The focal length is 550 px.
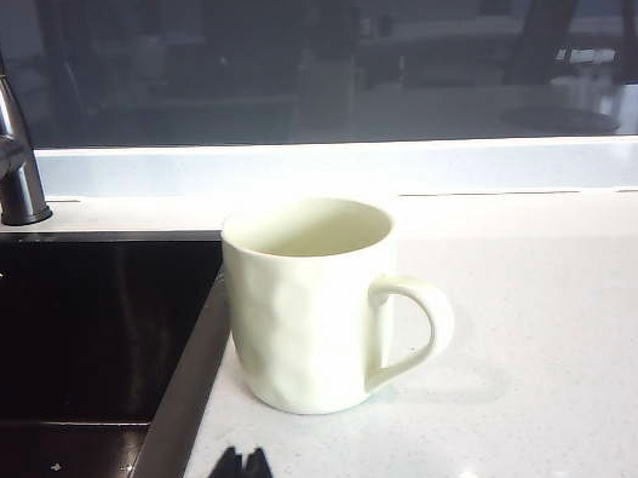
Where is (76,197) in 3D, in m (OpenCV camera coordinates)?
(-0.275, -0.047, 0.619)

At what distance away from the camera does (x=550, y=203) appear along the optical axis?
1.889 ft

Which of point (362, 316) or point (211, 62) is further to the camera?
point (211, 62)

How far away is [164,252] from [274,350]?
26.0 centimetres

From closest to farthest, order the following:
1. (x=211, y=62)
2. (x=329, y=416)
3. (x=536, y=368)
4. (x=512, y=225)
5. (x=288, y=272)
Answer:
(x=288, y=272)
(x=329, y=416)
(x=536, y=368)
(x=512, y=225)
(x=211, y=62)

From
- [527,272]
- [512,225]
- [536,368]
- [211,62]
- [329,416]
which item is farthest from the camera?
[211,62]

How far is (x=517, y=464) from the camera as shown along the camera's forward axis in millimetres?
249

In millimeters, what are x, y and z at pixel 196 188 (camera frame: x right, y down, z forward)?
(-136, -56, 607)

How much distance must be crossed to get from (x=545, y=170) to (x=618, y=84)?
109mm

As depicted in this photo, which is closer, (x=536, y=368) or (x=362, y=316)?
(x=362, y=316)

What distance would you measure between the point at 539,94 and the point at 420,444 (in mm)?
446

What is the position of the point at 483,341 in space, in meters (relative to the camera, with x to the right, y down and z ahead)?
(0.101, 0.063, 0.341)

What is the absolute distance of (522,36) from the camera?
1.859 feet

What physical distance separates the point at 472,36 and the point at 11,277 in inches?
19.86

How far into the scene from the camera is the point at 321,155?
58.8 cm

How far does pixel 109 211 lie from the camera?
1.901 feet

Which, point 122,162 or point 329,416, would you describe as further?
point 122,162

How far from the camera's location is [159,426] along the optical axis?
268 mm

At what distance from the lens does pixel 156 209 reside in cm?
58.0

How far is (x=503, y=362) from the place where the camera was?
1.054 feet

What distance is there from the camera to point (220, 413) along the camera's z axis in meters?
0.279

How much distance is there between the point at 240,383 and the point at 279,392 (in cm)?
3.8

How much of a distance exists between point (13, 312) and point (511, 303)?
1.457ft
